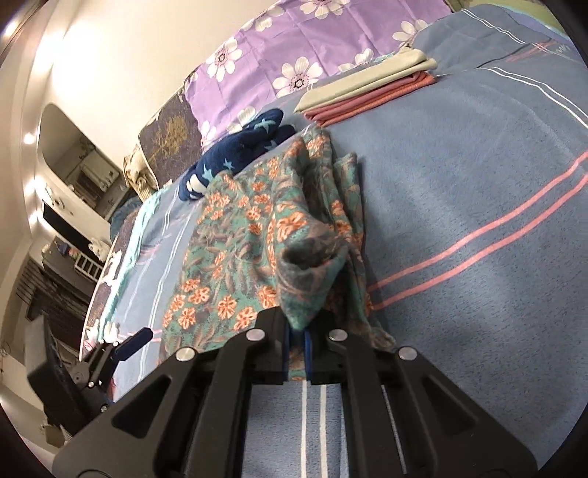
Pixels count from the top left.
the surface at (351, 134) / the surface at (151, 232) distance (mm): 747
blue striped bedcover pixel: (459, 191)
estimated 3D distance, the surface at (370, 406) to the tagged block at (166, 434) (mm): No tagged block in view
